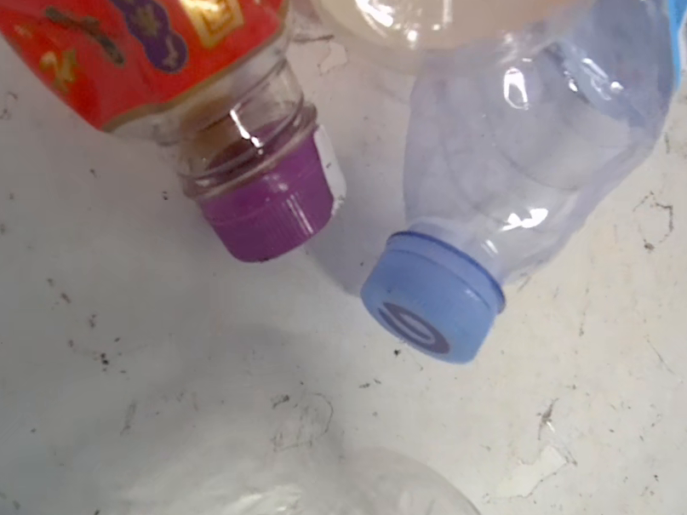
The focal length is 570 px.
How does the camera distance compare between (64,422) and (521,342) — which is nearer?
(64,422)

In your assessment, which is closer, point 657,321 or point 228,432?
point 228,432

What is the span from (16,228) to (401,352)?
0.104 metres

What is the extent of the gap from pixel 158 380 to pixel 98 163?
0.049 m

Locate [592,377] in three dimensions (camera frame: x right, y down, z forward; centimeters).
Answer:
(9.1, 4.2, 21.2)

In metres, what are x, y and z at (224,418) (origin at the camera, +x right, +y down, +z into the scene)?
(-0.031, 0.038, 0.143)

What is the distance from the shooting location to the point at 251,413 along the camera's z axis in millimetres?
146

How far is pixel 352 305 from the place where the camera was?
0.162 m

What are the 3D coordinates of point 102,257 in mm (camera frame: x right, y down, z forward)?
(-55, 0, 129)

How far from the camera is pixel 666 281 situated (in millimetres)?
235

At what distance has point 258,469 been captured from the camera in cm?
14.7

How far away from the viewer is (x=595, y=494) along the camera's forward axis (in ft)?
0.696

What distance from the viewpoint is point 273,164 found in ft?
0.376

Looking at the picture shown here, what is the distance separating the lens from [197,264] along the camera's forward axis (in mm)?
140

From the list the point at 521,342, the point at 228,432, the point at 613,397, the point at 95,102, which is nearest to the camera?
the point at 95,102

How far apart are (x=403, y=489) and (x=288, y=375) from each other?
0.052 m

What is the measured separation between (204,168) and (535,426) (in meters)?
0.145

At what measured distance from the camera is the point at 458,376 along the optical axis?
0.592 ft

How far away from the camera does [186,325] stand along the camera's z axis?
0.454 ft

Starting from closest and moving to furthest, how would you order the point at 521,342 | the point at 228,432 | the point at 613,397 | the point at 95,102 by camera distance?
the point at 95,102 → the point at 228,432 → the point at 521,342 → the point at 613,397

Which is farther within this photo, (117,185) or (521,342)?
(521,342)

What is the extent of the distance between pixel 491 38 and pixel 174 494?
12.0 cm

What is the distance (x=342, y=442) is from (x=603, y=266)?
12.1 centimetres
